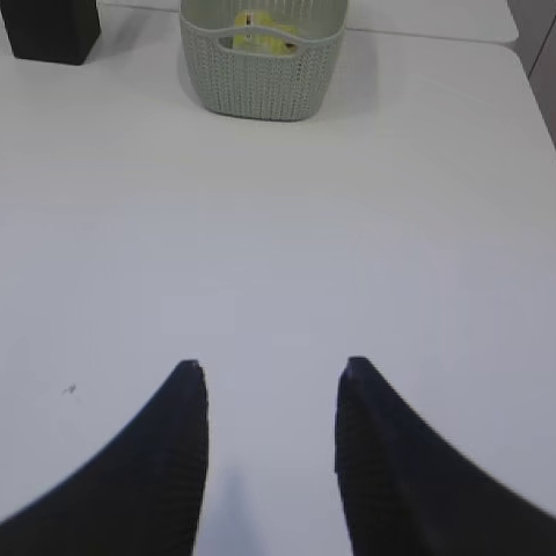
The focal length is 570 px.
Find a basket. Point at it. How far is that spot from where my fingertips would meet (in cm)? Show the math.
Where the fingertips would meet: pixel (269, 375), depth: about 12.1 cm
Basket: pixel (242, 83), depth: about 51.9 cm
Forward = object depth - fingertip depth = 51.9 - 12.1 = 39.8 cm
Right of the fingertips: about -2.8 cm
Down from the fingertips: about -18.2 cm
Straight-line distance = sqrt(forward^2 + right^2 + down^2) = sqrt(39.8^2 + (-2.8)^2 + (-18.2)^2) = 43.9 cm
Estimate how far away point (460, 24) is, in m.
0.71
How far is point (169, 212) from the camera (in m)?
0.47
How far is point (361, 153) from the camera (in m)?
0.54
